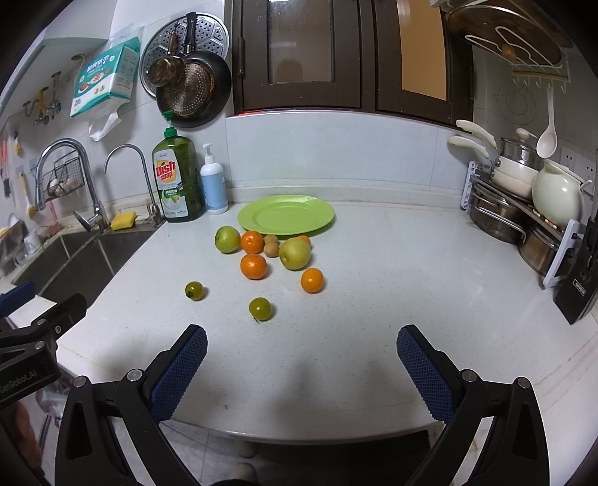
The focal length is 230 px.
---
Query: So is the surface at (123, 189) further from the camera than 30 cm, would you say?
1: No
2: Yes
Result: 2: Yes
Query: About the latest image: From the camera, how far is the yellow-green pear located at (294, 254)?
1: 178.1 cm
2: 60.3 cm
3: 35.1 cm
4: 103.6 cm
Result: 3: 35.1 cm
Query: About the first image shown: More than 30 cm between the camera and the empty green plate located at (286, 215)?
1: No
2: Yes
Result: 2: Yes
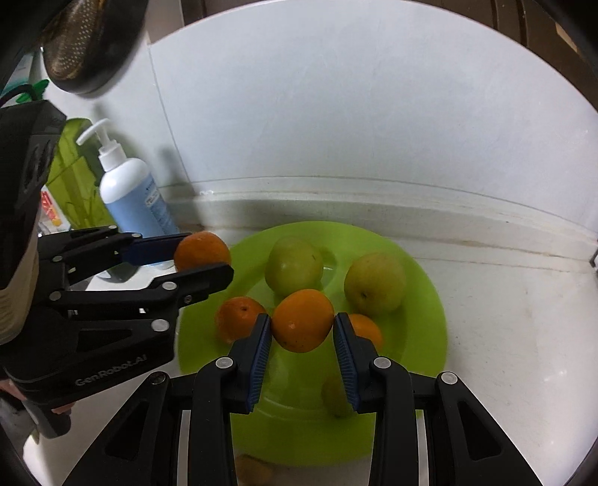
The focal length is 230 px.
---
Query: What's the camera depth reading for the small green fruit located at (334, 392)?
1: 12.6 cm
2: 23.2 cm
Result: 1: 12.6 cm
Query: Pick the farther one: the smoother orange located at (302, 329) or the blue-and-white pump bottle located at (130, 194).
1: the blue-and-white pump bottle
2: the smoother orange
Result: 1: the blue-and-white pump bottle
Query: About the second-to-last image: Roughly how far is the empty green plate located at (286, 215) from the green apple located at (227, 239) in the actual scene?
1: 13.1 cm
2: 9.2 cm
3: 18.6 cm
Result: 3: 18.6 cm
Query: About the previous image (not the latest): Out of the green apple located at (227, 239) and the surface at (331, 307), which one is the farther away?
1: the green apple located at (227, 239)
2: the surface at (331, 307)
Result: 1: the green apple located at (227, 239)
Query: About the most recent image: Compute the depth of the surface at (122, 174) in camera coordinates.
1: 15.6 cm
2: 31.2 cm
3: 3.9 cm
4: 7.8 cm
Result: 1: 15.6 cm
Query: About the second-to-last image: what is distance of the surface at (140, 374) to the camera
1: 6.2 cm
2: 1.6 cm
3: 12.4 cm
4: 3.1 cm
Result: 1: 6.2 cm
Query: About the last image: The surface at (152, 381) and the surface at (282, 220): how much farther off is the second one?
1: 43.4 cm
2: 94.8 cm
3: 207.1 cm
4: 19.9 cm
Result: 4: 19.9 cm
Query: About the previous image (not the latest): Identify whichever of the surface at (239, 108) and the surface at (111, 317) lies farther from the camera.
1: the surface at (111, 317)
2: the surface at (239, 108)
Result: 2: the surface at (239, 108)
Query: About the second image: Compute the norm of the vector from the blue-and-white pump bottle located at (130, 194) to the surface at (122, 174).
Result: 2.3 cm
